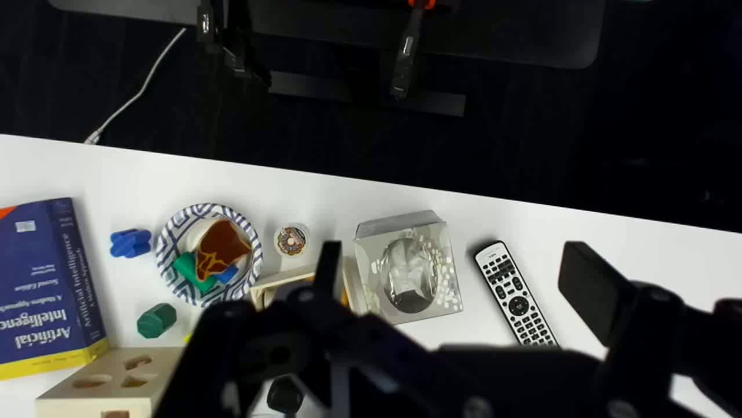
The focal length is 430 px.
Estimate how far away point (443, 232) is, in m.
0.50
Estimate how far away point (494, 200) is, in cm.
62.0
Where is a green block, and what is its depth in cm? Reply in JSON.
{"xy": [157, 321], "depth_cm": 59.7}
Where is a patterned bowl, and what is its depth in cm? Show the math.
Pixel: (164, 252)
Edges: (158, 266), (259, 240)
Apparent span = √((259 − 158)² + (266 − 240)²) = 104 px
Real span ≈ 15.2 cm
Distance from the camera = focal length × real span ÷ apparent span = 430 × 15.2 ÷ 104 = 62.8 cm
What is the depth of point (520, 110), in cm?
134.9
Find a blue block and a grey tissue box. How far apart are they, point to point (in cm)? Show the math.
Blue block: pixel (130, 243), depth ≈ 59.2 cm
Grey tissue box: pixel (371, 261), depth ≈ 50.5 cm
Difference in the image plane ≈ 33.7 cm
Depth difference = 59.2 − 50.5 = 8.7 cm
Distance = √(difference in the image plane² + depth difference²) = √(33.7² + 8.7²) = 34.8 cm
